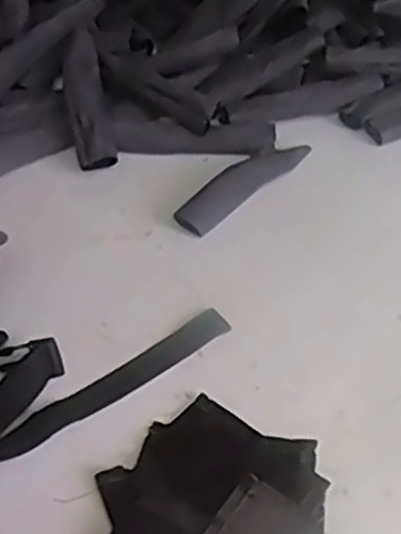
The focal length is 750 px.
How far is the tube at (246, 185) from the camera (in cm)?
65.1
